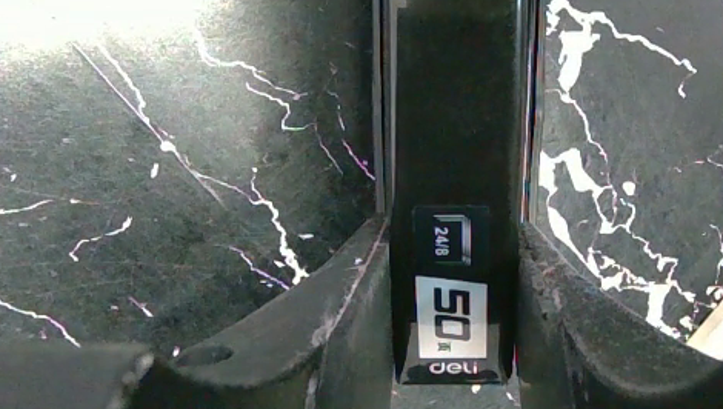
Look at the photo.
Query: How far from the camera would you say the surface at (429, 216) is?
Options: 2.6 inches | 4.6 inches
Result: 4.6 inches
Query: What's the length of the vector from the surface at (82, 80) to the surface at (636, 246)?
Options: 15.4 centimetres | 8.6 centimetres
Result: 15.4 centimetres
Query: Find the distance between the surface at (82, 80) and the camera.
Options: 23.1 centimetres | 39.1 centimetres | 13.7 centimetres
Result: 13.7 centimetres
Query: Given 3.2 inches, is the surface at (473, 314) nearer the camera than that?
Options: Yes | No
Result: No
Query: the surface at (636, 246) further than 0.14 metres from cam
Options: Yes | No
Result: Yes
